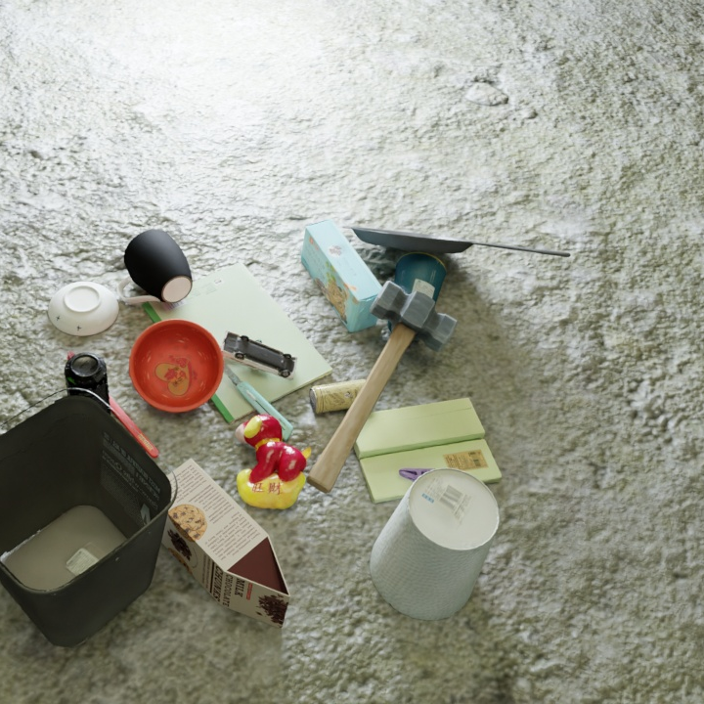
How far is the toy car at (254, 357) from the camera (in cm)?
127.9
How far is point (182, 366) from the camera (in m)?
1.225
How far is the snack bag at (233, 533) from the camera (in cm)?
107.0
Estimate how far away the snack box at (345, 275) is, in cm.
138.2
